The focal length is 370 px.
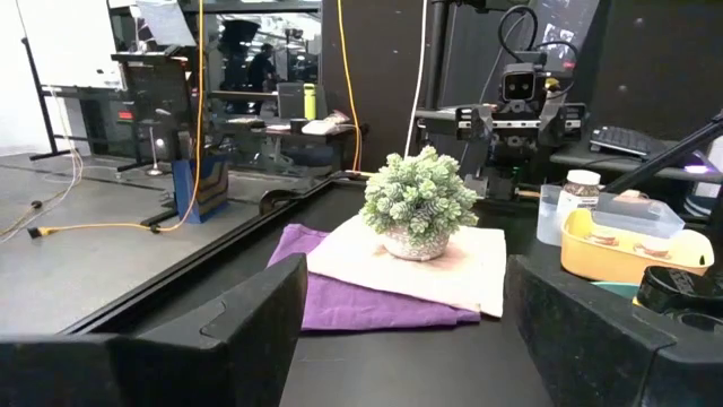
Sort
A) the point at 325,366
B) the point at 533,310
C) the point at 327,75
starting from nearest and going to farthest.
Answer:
the point at 533,310 < the point at 325,366 < the point at 327,75

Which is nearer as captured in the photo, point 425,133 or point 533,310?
point 533,310

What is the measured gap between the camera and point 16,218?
2.86 metres

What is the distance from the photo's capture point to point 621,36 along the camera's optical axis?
1.81 meters

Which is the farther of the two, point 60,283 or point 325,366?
point 60,283

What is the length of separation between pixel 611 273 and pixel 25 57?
524.2 cm

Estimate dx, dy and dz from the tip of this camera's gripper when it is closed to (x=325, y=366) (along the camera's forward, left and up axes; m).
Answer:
(0.210, 0.044, -0.120)

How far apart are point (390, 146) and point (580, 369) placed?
260.2 centimetres

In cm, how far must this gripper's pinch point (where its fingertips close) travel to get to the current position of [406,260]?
38.5

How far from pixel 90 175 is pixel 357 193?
4.36m

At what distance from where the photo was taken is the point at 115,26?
10.788 feet

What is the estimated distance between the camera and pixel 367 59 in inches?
99.33

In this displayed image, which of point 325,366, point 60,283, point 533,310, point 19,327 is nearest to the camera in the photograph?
point 533,310

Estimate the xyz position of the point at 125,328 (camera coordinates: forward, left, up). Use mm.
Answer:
(359, 237, -120)

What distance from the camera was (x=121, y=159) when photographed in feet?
14.17

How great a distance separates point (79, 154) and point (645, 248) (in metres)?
5.43

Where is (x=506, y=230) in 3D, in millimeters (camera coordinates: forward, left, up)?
(624, -242, -38)

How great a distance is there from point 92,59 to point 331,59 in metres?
2.47

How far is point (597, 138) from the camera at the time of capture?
105.1cm

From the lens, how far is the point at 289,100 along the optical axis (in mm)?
2820

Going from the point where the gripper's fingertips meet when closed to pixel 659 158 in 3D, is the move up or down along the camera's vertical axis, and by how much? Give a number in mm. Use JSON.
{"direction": "up", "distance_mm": 101}

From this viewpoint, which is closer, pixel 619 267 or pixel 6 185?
pixel 619 267

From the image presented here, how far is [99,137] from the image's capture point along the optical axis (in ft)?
14.12

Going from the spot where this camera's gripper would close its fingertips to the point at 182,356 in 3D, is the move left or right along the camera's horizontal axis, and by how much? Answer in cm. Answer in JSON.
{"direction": "left", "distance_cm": 3.5}

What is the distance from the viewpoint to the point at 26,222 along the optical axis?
9.207ft

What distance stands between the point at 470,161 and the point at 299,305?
1113 mm

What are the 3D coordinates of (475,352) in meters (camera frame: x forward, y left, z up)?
(0.343, -0.104, -0.136)
